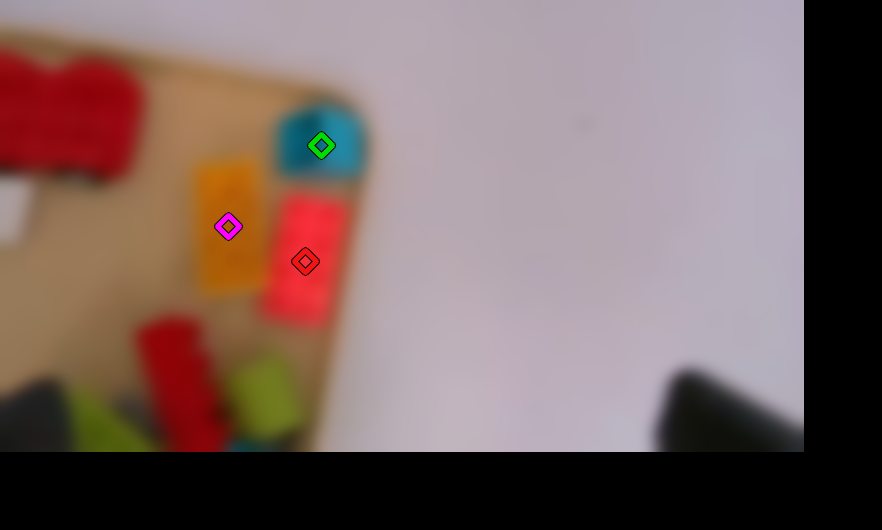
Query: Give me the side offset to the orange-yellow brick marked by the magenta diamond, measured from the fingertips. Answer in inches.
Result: left by 2.7
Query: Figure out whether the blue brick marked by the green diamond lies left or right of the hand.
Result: left
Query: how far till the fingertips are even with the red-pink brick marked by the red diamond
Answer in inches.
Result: 7.5
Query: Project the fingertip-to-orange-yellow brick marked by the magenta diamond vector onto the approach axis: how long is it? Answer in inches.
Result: 7.5
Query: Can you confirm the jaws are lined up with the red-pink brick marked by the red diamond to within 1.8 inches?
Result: no
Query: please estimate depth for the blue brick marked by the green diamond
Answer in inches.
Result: 12.0
